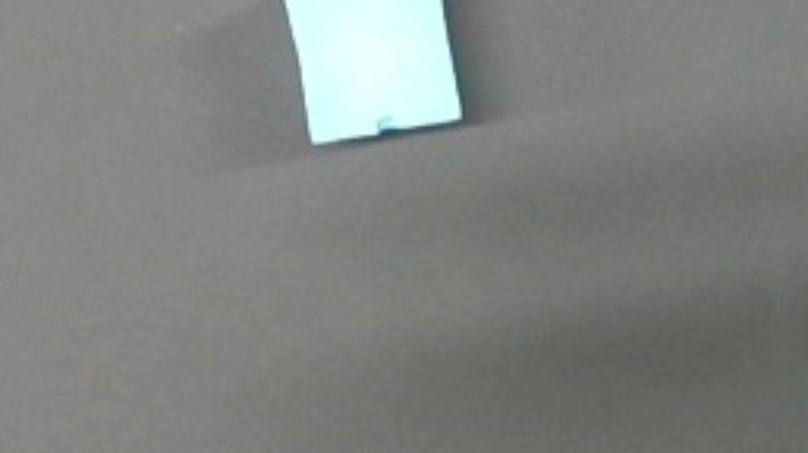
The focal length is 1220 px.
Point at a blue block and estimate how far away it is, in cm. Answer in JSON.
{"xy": [369, 26], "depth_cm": 46.8}
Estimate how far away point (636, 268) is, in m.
0.56
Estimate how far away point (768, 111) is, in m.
0.54
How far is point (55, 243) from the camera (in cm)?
55.3
